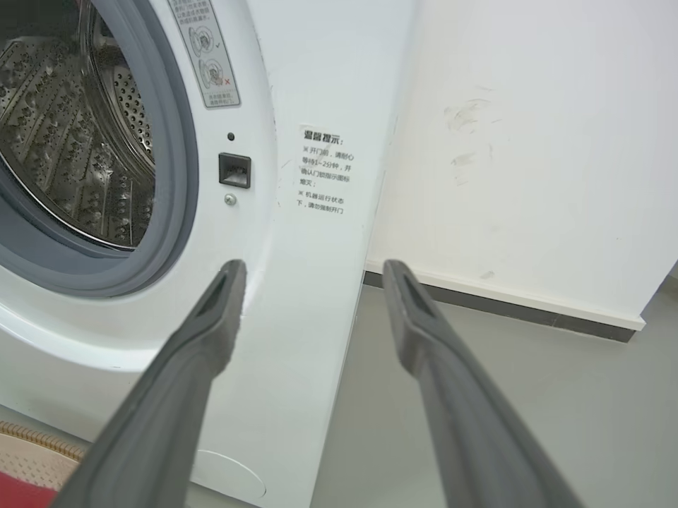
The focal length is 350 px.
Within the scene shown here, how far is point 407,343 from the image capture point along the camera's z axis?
0.090 metres

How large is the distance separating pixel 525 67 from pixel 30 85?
2.813ft

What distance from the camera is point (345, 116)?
0.607 feet

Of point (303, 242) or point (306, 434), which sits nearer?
point (303, 242)

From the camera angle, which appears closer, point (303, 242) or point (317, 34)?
point (317, 34)

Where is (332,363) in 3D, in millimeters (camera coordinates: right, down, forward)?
(-6, 88, 282)

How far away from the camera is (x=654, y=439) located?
676mm

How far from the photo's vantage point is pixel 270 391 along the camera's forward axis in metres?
0.317

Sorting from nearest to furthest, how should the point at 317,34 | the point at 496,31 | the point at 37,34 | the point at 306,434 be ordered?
the point at 317,34
the point at 306,434
the point at 37,34
the point at 496,31

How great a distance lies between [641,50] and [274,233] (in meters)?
0.774

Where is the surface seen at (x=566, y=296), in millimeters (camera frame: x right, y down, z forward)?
(546, 102, 876)

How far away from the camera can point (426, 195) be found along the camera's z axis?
82.1 cm

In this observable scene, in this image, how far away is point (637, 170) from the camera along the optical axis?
0.718 meters

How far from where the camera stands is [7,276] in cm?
34.7

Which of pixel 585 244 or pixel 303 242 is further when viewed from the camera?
pixel 585 244

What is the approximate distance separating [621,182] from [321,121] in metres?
0.801

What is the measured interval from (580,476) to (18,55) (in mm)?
1104

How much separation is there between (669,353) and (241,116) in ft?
3.819

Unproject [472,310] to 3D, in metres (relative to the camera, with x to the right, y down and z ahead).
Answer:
(0.343, 0.147, 0.937)

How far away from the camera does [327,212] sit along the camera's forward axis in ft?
0.703

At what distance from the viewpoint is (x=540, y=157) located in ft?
2.423

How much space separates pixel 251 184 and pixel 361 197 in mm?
81

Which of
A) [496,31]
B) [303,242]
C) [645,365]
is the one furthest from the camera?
[645,365]
